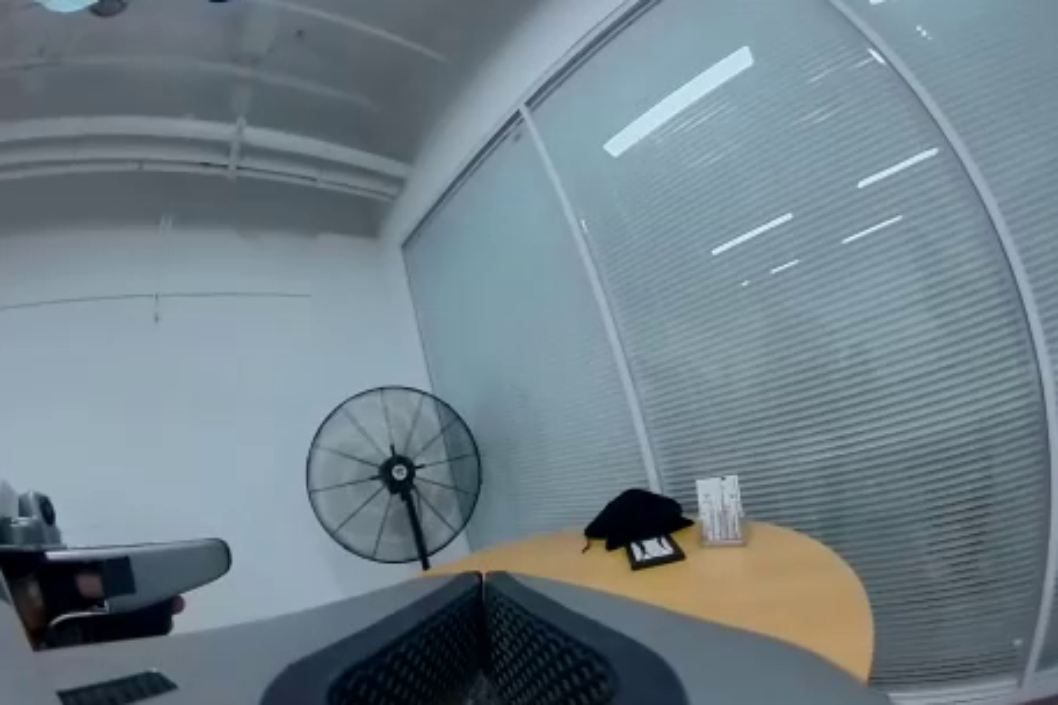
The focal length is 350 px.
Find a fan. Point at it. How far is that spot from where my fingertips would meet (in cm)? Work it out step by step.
Where the fingertips would meet: at (472, 560), depth ≈ 10.7 cm
Fan: at (390, 464), depth ≈ 149.8 cm
Forward = object depth - fingertip depth = 149.8 - 10.7 = 139.1 cm
Right of the fingertips ≈ -44.6 cm
Down from the fingertips ≈ 25.5 cm
Straight-line distance = √(forward² + right² + down²) = √(139.1² + (-44.6)² + 25.5²) = 148.3 cm
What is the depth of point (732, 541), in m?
0.606
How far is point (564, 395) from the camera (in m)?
1.271
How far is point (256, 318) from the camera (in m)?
1.636
